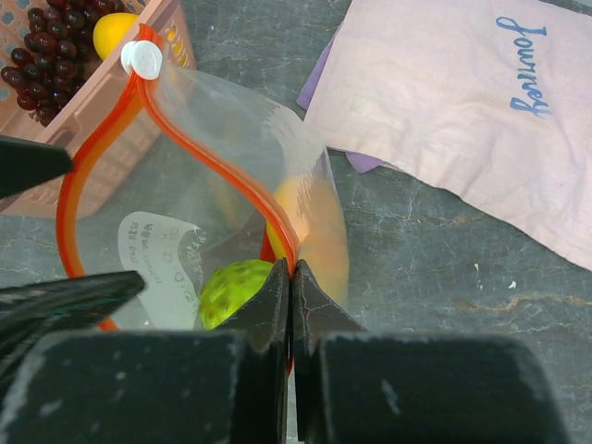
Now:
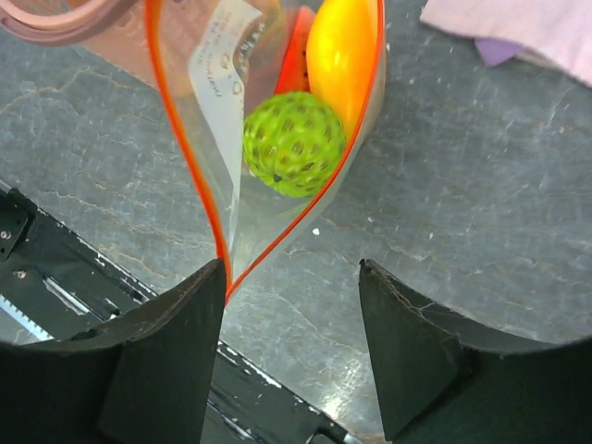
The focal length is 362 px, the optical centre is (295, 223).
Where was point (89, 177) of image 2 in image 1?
out of view
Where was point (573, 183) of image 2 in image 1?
[432, 262]
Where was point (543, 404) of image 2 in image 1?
on the gripper
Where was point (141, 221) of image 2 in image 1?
hidden
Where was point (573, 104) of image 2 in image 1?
[423, 200]
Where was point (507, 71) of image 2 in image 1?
[373, 176]
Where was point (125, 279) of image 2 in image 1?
hidden
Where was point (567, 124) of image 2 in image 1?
[421, 216]
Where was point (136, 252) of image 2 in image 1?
hidden
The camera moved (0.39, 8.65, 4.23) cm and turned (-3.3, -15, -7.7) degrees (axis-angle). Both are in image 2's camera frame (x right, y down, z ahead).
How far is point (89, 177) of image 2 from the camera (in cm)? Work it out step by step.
In image 1: out of view, so can't triangulate
Depth by eye ~ 42.8 cm
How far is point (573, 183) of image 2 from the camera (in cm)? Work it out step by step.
In image 1: (432, 262)
Lens distortion: small
Corrected for the turn = (432, 262) rotated by (3.3, 15, 7.7) degrees = (547, 273)
Disparity in y = 273 - 183 = 90 px
Pixels from centre = 273 - 223 = 50 px
Depth = (focal length * move down - pixels from centre * move ahead) / disparity = (362 * 8.65 - 50 * 4.23) / 90 = (3131.3 - 211.5) / 90 = 2919.8 / 90 = 32.4 cm
